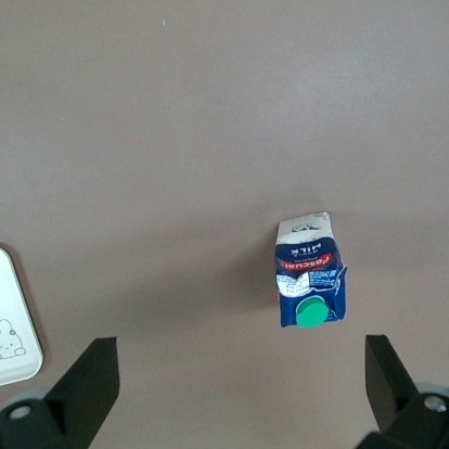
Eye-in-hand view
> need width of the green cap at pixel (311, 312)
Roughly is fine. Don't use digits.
three centimetres
